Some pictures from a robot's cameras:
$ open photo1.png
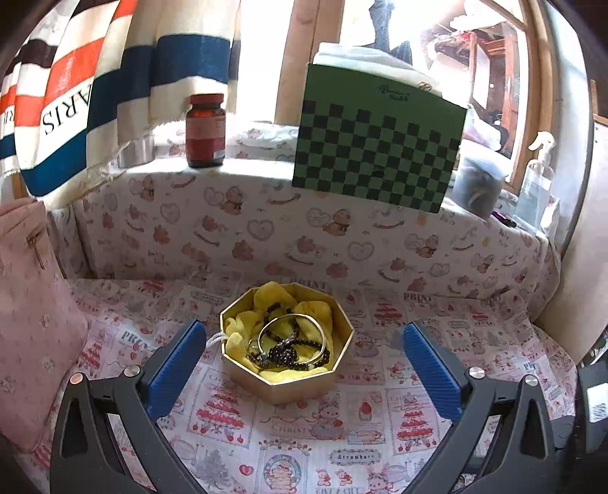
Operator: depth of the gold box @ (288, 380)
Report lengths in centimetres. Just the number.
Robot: 15.6
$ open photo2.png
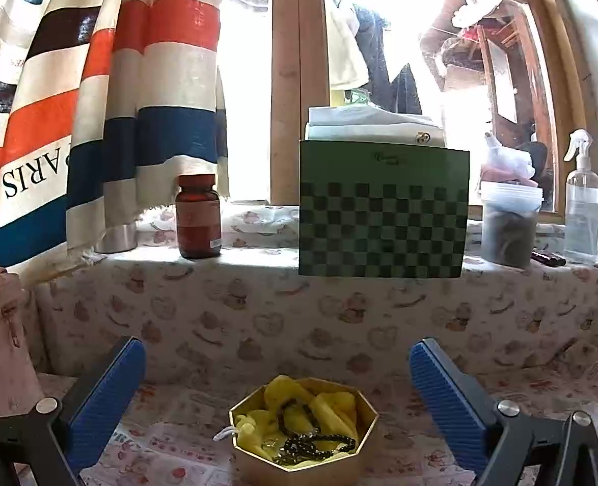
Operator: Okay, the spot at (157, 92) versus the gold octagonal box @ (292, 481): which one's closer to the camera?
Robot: gold octagonal box @ (292, 481)
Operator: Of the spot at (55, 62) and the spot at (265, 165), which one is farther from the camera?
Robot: spot at (265, 165)
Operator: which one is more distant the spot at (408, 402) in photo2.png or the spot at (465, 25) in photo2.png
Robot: spot at (465, 25) in photo2.png
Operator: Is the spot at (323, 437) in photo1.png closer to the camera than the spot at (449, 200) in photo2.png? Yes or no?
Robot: yes
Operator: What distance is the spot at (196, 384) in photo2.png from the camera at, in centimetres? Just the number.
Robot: 33.0
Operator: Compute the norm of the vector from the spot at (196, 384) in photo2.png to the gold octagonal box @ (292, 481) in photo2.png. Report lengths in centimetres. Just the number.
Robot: 19.8
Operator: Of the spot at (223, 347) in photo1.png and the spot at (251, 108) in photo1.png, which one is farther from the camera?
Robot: spot at (251, 108) in photo1.png
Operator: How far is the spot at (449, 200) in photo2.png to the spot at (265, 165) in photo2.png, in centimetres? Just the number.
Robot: 30.0
